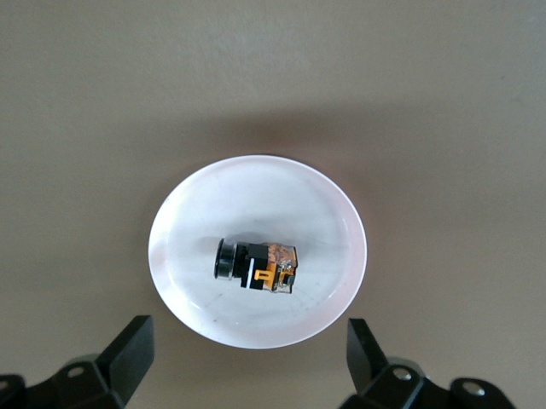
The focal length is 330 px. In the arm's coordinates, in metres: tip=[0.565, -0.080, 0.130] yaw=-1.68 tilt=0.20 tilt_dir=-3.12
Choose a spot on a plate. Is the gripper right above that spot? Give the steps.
Plate: pixel (256, 192)
Where the gripper would land: (257, 228)
Error right in the picture ≈ 0.000 m
Error up in the picture ≈ 0.033 m
Picture right, in the arm's axes = (cos(yaw), sin(yaw)) = (cos(-1.68), sin(-1.68)) = (-0.109, -0.994)
Picture up, in the arm's axes = (-sin(yaw), cos(yaw)) = (0.994, -0.109)
Move = error right · picture right + error up · picture up = 0.000 · (-0.109, -0.994) + 0.033 · (0.994, -0.109) = (0.033, -0.004) m
Target = tip + move = (0.565, -0.080) + (0.033, -0.004) = (0.598, -0.084) m
Distance to move = √(0.033² + (-0.004)²) = 0.033 m
Lined up (within 0.02 m)? 0.033 ≥ 0.02, so no
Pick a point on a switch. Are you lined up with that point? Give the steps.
Switch: pixel (256, 265)
Where the gripper would land: (257, 228)
Error right in the picture ≈ 0.000 m
Error up in the picture ≈ -0.019 m
Picture right, in the arm's axes = (cos(yaw), sin(yaw)) = (cos(-1.68), sin(-1.68)) = (-0.109, -0.994)
Picture up, in the arm's axes = (-sin(yaw), cos(yaw)) = (0.994, -0.109)
Move = error right · picture right + error up · picture up = 0.000 · (-0.109, -0.994) + (-0.019) · (0.994, -0.109) = (-0.019, 0.002) m
Target = tip + move = (0.565, -0.080) + (-0.019, 0.002) = (0.546, -0.078) m
Distance to move = √((-0.019)² + 0.002²) = 0.019 m
Lined up (within 0.02 m)? 0.019 < 0.02, so yes
